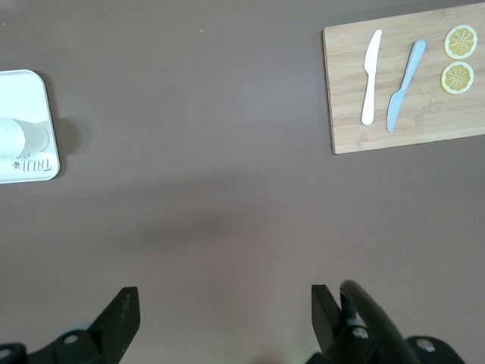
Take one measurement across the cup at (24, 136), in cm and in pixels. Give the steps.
Physical span ≈ 6.4 cm
Edges: (24, 120), (24, 154)
Span in the image = 154 − 120 = 34 px
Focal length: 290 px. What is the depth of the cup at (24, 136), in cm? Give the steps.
Distance from the camera = focal length × physical span / span in the image = 290 × 6.4 / 34 = 54.6 cm
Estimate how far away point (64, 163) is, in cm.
61.3
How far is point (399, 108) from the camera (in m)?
0.565
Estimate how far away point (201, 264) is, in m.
0.645
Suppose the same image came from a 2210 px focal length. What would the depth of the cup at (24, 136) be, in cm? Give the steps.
Distance from the camera = focal length × physical span / span in the image = 2210 × 6.4 / 34 = 416.0 cm
